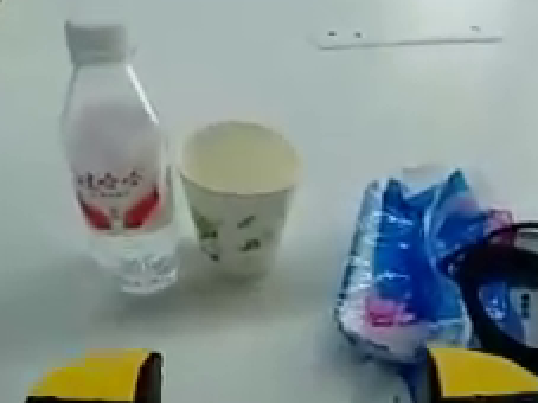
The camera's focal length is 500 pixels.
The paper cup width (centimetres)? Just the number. 5.8
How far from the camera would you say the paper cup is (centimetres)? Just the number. 30.5
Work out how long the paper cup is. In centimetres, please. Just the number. 8.9
